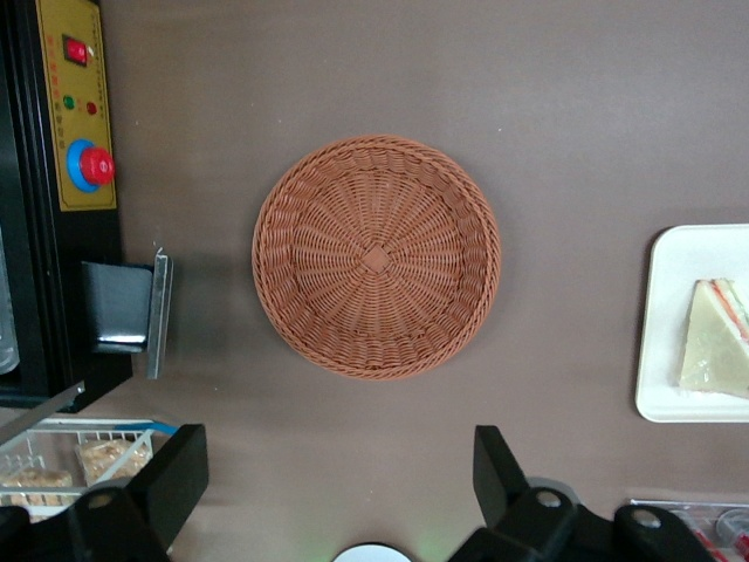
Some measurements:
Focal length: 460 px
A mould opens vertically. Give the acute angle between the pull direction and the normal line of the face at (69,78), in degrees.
about 88 degrees

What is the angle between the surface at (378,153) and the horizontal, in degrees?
about 57 degrees

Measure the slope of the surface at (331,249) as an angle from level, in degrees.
about 2 degrees

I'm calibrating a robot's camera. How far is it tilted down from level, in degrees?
about 76 degrees

